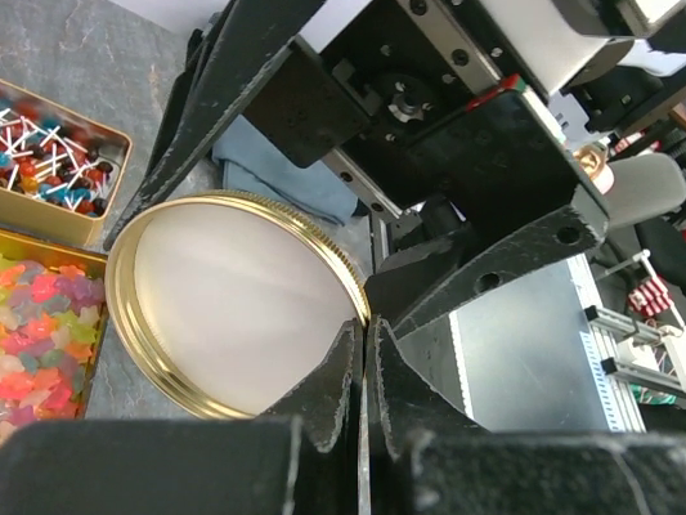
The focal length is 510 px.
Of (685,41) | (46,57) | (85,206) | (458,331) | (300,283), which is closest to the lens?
(685,41)

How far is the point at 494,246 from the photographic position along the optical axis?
0.173 metres

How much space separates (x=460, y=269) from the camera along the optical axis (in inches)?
7.02

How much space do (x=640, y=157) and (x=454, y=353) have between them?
1973mm

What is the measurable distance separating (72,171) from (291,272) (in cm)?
44.6

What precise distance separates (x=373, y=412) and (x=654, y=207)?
7.888 ft

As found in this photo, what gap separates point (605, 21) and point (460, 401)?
60.6 cm

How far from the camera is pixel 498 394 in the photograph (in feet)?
2.365

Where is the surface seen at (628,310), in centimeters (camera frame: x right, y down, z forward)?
(124.3, 23.2, 211.6)

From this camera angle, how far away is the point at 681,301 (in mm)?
2737

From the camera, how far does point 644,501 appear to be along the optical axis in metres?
0.030

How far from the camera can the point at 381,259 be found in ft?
2.390

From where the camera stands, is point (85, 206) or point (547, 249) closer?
point (547, 249)

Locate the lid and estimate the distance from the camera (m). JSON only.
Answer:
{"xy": [234, 304], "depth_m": 0.165}

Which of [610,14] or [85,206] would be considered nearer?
[610,14]

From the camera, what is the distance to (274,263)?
153 millimetres

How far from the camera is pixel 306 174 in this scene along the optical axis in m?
0.681

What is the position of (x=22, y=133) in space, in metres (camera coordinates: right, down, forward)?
(-0.305, -0.118, 0.495)
